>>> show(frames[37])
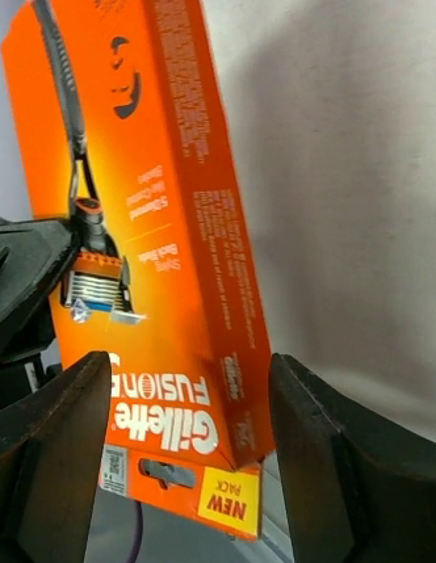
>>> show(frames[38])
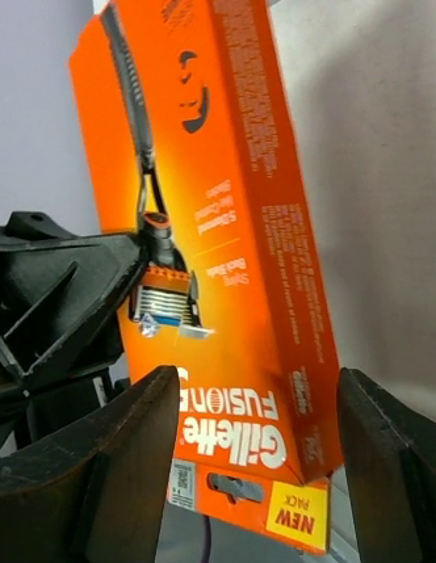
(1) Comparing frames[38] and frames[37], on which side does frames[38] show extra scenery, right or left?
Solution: left
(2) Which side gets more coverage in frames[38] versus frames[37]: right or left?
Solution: left
